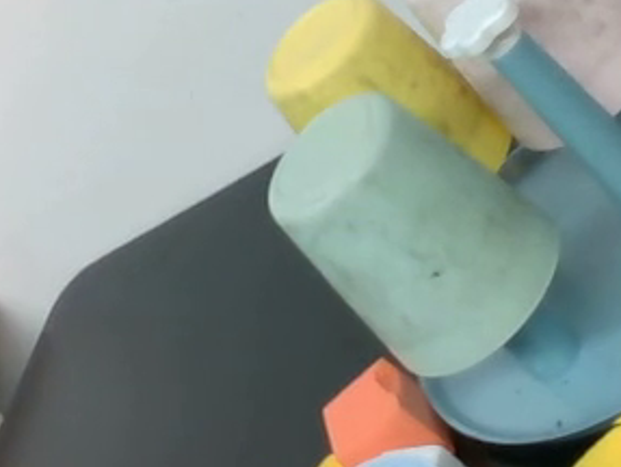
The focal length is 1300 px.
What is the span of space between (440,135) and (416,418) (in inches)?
4.66

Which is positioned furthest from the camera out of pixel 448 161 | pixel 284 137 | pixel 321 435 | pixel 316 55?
pixel 284 137

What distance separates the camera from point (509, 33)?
0.417 meters

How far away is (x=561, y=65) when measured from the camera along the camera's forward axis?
1.485 feet

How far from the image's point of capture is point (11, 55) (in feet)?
2.565

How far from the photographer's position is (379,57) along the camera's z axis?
0.478 metres

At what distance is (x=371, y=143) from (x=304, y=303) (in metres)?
0.243

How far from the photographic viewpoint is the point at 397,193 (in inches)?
16.38

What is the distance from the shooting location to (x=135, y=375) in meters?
0.739

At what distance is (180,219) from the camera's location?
2.704 ft

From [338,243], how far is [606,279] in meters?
0.127

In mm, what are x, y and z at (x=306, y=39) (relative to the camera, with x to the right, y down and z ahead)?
(-2, -75, 499)

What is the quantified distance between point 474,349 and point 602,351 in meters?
0.061

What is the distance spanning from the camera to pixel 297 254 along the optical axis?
685mm

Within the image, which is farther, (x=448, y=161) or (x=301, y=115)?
(x=301, y=115)

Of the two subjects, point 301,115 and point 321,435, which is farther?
point 321,435

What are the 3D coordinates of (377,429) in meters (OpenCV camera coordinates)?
(0.025, 0.074, 0.497)

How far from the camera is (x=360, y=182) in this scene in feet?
1.360

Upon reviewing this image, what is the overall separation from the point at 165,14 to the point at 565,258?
310 mm

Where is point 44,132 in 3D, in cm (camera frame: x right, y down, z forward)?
(-16.7, -6.3, 82.7)

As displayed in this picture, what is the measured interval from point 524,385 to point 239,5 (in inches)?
12.30

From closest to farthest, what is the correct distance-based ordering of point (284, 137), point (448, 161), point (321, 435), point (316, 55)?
point (448, 161), point (316, 55), point (321, 435), point (284, 137)

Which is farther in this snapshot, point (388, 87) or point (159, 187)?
point (159, 187)
